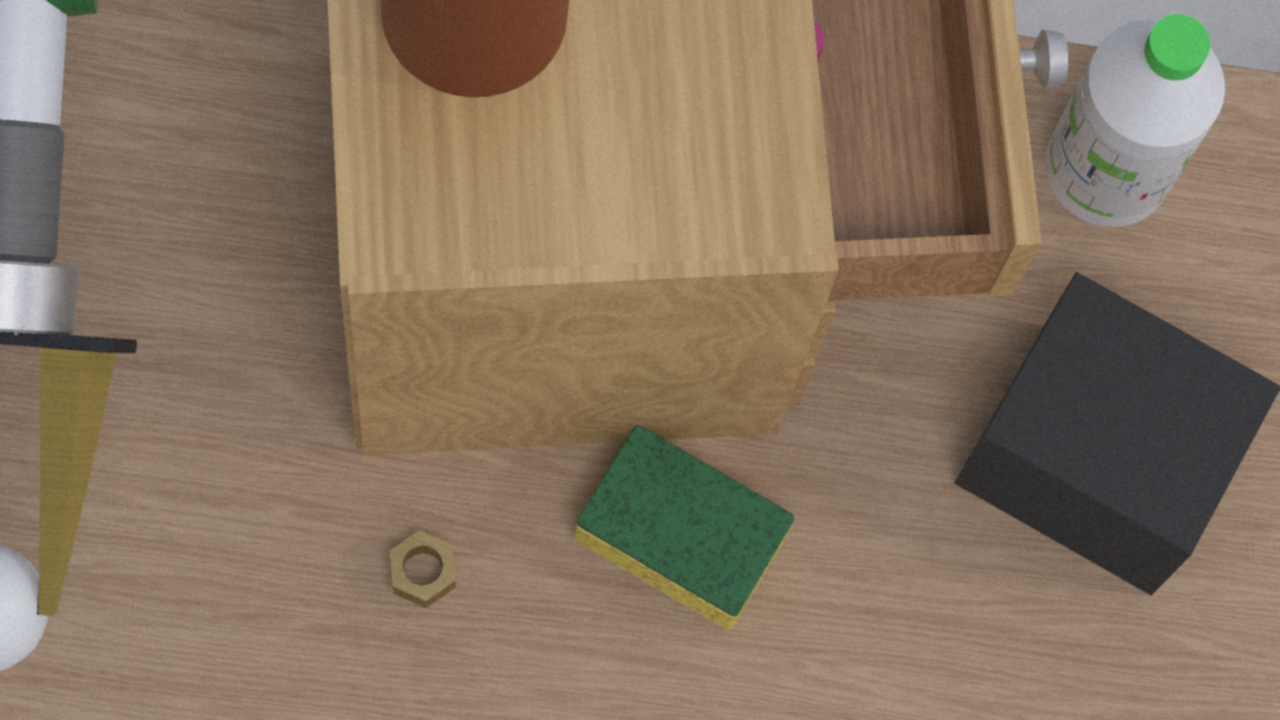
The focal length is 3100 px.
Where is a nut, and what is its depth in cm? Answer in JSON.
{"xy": [422, 547], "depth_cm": 157.5}
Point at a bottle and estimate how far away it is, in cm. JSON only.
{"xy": [1135, 120], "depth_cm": 154.4}
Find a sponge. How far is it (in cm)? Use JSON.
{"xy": [683, 527], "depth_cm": 156.1}
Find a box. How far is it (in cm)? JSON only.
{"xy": [1118, 435], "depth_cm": 153.4}
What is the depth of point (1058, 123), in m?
1.651
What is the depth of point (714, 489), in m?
1.568
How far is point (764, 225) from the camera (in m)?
1.372
